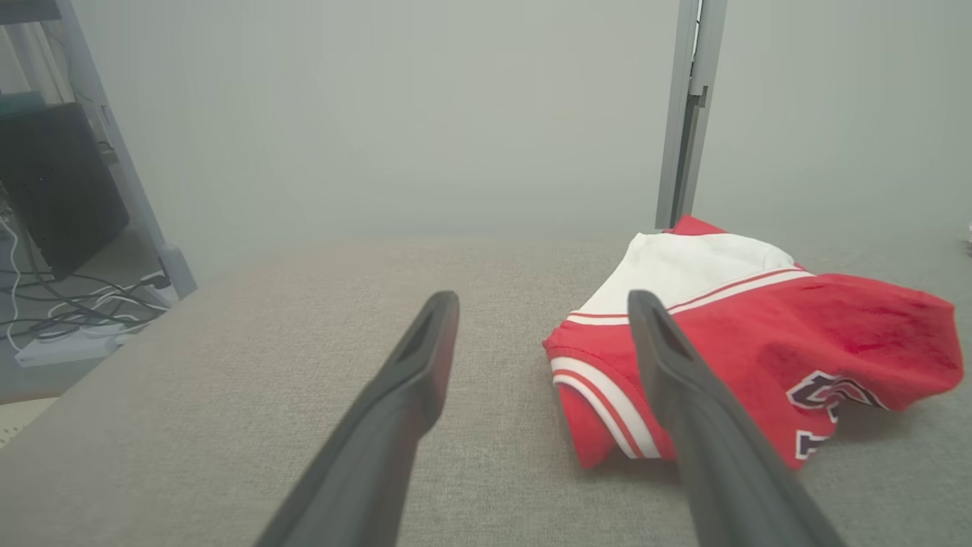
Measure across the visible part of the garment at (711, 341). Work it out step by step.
Actual size ≈ 21.3 cm
Endpoints: (544, 341), (959, 343)
Apparent size = √((959 - 544)² + (343 - 341)²) = 415 px
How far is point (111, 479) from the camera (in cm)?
22.0
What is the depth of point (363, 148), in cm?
72.7
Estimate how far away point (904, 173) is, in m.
0.771
